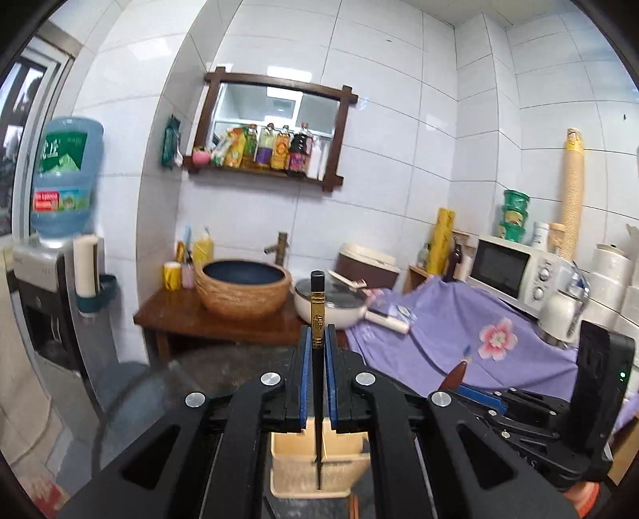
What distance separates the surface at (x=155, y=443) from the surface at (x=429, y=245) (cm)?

about 141.8 centimeters

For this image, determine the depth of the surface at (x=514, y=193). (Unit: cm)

about 80.3 centimeters

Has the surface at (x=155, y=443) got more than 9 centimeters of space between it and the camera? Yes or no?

no

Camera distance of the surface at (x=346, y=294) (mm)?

about 929 millimeters

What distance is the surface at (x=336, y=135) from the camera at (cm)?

about 106.7 centimeters

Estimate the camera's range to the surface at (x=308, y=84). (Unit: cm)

about 94.9 centimeters

